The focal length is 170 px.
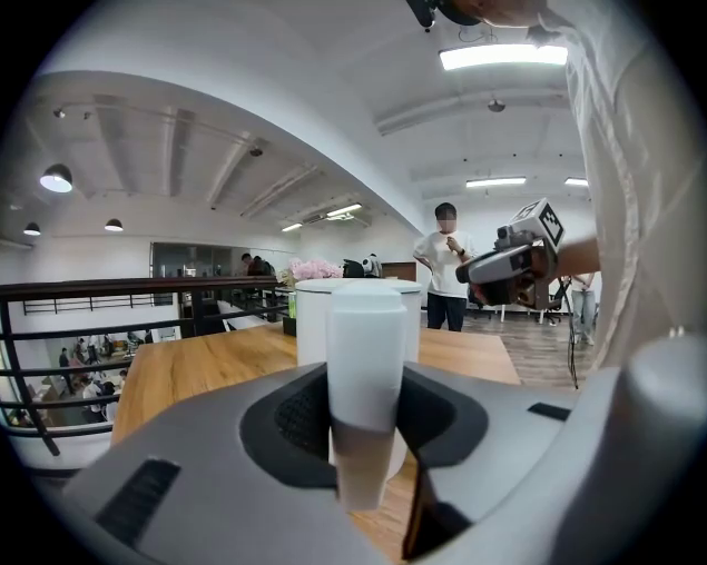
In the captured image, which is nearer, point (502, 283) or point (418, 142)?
point (502, 283)

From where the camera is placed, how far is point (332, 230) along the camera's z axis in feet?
20.130

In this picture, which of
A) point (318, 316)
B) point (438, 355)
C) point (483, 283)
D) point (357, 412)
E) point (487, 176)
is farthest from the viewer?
point (487, 176)

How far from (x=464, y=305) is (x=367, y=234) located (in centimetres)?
454.5

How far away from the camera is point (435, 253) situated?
1.477 metres

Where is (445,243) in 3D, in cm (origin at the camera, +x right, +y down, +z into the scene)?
(85.5, -36.8, 141.8)

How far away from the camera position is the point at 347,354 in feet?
0.230

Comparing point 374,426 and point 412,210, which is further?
point 412,210

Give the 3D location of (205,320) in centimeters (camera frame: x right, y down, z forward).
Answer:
(-82.7, 21.5, 75.3)

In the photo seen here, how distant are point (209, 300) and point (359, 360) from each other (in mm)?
7685

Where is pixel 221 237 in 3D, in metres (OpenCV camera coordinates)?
(-4.650, -1.578, 4.925)

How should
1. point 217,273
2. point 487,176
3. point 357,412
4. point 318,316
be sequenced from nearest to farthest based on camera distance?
point 357,412, point 318,316, point 487,176, point 217,273

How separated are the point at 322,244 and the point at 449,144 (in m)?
5.130

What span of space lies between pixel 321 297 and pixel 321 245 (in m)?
6.552

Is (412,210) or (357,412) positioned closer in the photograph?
(357,412)

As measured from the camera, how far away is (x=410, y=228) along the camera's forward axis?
3682 mm

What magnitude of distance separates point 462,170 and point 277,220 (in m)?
6.369

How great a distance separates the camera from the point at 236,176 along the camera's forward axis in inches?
131.53

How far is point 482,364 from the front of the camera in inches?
15.10

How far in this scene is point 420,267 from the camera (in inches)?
176.10

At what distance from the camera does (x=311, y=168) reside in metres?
3.196

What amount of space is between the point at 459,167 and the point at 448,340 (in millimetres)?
4075

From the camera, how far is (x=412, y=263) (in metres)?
4.769
